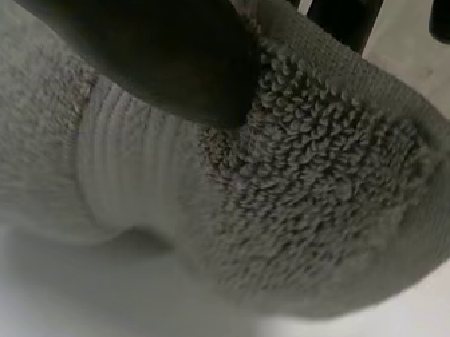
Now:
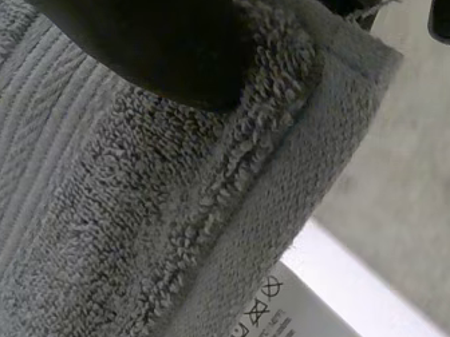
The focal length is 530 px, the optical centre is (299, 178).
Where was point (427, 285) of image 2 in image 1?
out of view
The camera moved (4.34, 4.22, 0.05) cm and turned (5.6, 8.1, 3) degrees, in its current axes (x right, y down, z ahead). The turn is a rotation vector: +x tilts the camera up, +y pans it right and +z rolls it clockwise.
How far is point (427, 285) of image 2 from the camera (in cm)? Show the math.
Same point in image 1: out of view, so can't triangulate
Estimated depth ~ 69.3 cm
